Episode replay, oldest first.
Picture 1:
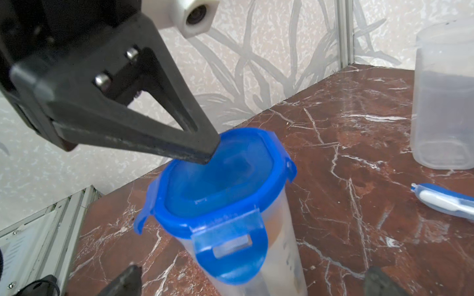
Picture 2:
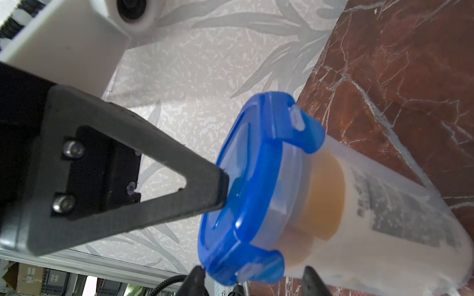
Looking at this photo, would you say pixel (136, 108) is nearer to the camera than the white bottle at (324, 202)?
no
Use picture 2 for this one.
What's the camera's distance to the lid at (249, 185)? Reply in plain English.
The camera sees the lid at (249, 185) at a depth of 3.4 inches.
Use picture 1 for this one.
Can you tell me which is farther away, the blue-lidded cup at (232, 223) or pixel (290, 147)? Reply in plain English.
For the blue-lidded cup at (232, 223) versus pixel (290, 147), the deeper object is pixel (290, 147).
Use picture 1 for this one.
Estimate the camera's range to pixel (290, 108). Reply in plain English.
From where the picture was taken, pixel (290, 108) is about 19.5 inches away.
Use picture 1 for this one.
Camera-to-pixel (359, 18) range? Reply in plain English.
The camera sees pixel (359, 18) at a depth of 21.9 inches.
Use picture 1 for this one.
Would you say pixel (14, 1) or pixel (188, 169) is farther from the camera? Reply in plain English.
Of pixel (14, 1) and pixel (188, 169), the one farther from the camera is pixel (188, 169).
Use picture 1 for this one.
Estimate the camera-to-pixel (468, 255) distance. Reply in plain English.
Looking through the camera, pixel (468, 255) is about 7.0 inches away.
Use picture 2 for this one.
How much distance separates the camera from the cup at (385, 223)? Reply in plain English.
The cup at (385, 223) appears at a camera distance of 4.0 inches.
